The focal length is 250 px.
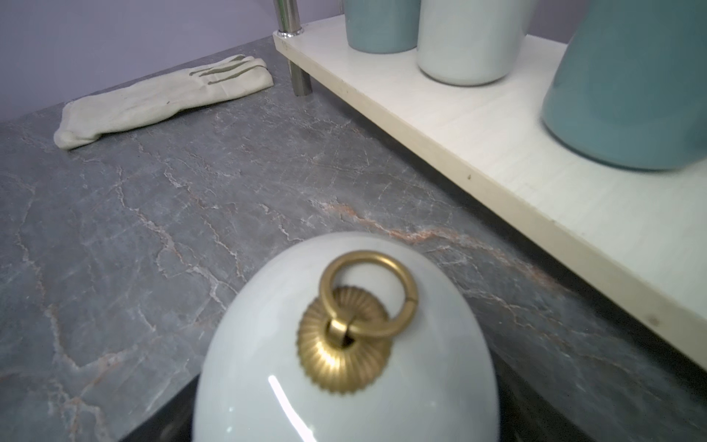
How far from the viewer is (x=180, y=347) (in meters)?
0.14

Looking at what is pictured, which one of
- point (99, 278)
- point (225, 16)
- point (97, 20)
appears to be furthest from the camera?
point (225, 16)

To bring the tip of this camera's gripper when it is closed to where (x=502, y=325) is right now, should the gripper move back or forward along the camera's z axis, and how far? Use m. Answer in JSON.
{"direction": "forward", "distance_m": 0.045}

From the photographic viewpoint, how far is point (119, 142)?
28.0 centimetres

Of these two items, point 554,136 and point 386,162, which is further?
point 386,162

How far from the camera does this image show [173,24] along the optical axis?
0.43 meters

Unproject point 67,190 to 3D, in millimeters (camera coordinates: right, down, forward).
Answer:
(-271, -21, 232)

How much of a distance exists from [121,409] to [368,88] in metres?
0.23

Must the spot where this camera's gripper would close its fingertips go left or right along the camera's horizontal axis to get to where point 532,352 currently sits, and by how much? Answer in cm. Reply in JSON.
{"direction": "right", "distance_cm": 9.3}

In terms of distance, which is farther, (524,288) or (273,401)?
(524,288)

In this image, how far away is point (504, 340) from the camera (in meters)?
0.14

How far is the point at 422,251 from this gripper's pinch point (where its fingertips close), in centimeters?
9.4

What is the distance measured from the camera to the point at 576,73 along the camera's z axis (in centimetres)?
11.9

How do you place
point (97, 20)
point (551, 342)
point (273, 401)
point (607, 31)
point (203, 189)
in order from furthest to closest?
point (97, 20), point (203, 189), point (551, 342), point (607, 31), point (273, 401)

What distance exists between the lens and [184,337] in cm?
14.4

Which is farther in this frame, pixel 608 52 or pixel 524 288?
pixel 524 288

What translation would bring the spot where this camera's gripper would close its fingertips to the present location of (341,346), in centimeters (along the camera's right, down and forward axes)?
(-0.4, -2.4, -4.1)

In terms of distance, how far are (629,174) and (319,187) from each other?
19.0 cm

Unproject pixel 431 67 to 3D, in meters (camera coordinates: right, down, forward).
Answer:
(0.058, -0.103, 0.187)

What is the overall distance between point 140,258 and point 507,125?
0.861 ft

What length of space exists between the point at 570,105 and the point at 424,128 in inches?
2.81

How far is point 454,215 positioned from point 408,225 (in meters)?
0.04

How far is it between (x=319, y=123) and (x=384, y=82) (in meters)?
0.11

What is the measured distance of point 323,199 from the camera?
0.685 ft

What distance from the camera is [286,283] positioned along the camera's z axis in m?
0.07

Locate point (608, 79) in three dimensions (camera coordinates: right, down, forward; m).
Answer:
(0.111, -0.055, 0.108)

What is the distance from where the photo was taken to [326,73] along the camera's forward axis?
21.7 cm
